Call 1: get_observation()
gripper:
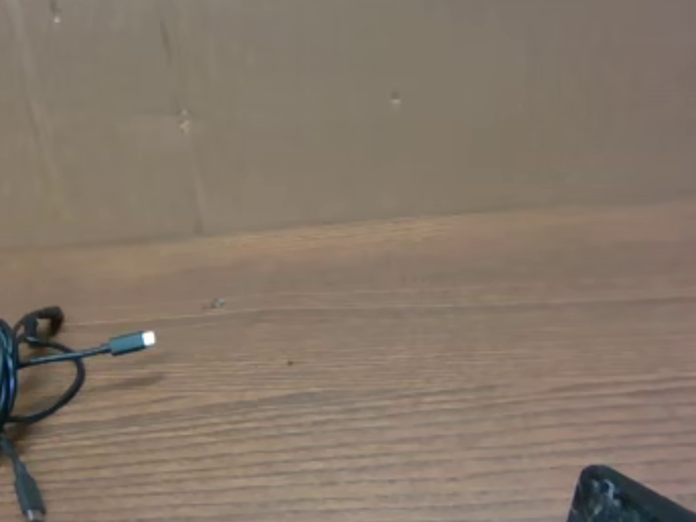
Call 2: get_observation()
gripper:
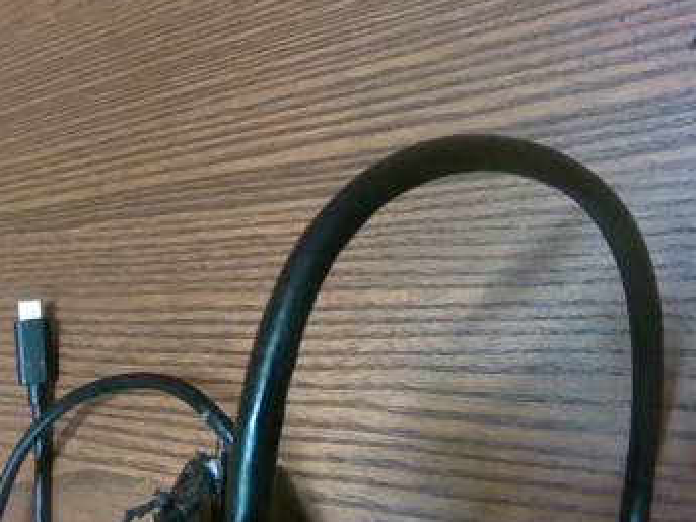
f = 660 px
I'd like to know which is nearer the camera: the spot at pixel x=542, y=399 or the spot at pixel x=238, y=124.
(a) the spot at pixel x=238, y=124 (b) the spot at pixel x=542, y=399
(b)
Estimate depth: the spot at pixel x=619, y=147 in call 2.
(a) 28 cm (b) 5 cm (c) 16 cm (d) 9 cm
(c)
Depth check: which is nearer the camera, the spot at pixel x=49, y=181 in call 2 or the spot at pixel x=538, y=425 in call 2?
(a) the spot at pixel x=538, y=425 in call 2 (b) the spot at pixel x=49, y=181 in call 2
(a)
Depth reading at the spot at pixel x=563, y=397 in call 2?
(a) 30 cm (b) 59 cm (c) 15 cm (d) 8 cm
(c)
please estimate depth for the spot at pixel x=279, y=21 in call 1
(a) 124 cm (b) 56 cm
(b)
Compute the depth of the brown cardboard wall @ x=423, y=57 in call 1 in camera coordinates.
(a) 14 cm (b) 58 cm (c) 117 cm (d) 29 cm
(b)
